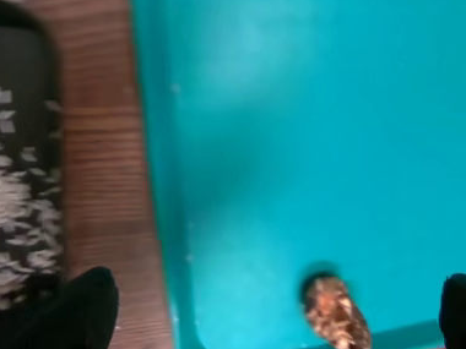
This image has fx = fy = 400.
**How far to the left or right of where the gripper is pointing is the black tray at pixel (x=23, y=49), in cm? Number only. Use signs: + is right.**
-13.7

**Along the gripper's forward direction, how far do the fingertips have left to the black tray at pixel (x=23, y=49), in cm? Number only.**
14.3

